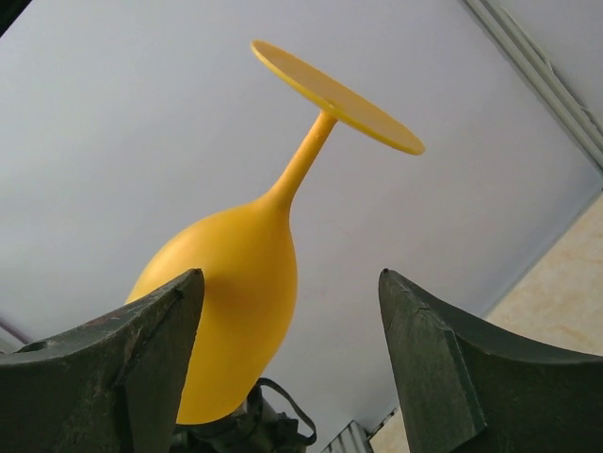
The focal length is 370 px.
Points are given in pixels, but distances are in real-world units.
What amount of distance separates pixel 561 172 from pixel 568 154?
0.121 feet

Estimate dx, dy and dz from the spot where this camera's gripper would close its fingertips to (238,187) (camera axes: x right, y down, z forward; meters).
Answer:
(-0.106, -0.094, 0.499)

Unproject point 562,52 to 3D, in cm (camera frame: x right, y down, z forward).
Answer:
(44.4, -30.0, 61.9)

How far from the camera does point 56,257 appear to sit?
2.092 ft

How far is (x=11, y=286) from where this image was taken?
0.639 m

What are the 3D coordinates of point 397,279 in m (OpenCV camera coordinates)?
(0.034, 0.018, 0.133)

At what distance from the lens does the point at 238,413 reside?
0.900ft

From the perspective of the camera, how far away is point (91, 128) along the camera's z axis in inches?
23.76

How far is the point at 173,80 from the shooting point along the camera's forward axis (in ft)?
1.982

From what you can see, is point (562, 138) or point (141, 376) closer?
point (141, 376)

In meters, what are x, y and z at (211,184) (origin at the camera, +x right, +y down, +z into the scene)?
(-0.156, -0.078, 0.642)

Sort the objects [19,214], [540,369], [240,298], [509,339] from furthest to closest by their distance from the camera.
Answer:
[19,214]
[240,298]
[509,339]
[540,369]

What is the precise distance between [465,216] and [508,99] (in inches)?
9.06

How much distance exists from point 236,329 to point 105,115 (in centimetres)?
57.9

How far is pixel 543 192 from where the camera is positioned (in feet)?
2.388

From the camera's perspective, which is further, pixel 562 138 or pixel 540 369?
pixel 562 138

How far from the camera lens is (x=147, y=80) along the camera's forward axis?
0.599 metres

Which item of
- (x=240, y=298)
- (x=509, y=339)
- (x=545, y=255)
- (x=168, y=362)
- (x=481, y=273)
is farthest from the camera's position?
(x=481, y=273)

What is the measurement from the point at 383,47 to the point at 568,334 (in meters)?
0.545

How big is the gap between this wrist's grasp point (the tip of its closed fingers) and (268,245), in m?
0.018

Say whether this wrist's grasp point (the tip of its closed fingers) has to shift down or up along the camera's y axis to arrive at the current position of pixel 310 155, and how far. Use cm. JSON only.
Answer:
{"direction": "up", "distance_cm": 4.9}

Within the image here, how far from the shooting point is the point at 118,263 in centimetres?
65.2

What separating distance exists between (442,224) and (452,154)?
0.438ft

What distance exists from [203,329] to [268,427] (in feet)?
0.661

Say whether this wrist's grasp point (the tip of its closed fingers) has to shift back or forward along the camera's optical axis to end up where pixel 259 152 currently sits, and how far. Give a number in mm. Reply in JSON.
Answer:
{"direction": "forward", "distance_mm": 492}

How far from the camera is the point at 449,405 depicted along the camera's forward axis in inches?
3.32

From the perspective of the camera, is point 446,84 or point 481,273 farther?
point 481,273
